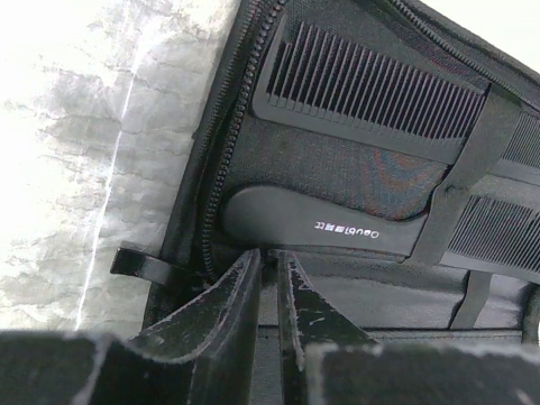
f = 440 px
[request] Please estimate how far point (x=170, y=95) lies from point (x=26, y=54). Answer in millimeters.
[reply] About 35 mm.
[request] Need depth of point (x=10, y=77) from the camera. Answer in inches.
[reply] About 4.2 in.
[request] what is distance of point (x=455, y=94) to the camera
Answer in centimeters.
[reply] About 15.7 cm.
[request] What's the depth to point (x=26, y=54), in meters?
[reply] About 0.106 m.
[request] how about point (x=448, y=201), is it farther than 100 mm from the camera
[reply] Yes.
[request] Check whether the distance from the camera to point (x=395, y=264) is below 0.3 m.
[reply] Yes.
